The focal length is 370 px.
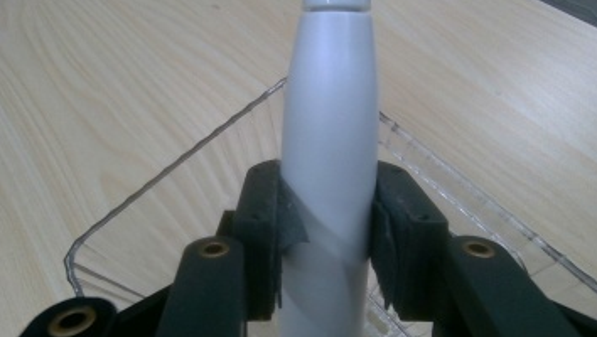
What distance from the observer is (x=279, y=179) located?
9.1 cm

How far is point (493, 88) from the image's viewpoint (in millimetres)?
261

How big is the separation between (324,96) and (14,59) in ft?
1.058

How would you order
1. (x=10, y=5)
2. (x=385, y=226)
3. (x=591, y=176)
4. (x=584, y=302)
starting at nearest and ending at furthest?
(x=385, y=226)
(x=584, y=302)
(x=591, y=176)
(x=10, y=5)

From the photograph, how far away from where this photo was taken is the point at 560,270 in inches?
7.71

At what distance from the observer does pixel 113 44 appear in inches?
11.60

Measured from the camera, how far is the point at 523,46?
0.926 ft

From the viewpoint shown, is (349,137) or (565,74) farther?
(565,74)

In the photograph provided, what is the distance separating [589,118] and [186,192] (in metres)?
0.267

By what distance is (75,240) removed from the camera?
0.208 metres

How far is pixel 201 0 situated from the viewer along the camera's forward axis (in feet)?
1.052

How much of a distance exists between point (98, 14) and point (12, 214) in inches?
7.54

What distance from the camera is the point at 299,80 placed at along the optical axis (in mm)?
84

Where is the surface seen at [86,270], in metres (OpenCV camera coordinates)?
(-0.118, 0.057, 0.200)

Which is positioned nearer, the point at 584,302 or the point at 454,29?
the point at 584,302

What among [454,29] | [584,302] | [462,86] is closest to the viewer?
[584,302]

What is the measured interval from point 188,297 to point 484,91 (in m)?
0.262

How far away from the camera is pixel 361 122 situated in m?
0.083

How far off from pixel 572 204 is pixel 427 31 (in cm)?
16.2

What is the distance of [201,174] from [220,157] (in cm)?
1.6

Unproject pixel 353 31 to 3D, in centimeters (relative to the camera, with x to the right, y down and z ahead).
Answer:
(1.2, -3.0, 8.1)

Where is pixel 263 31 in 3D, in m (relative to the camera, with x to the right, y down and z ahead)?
(-0.028, -0.113, 0.298)
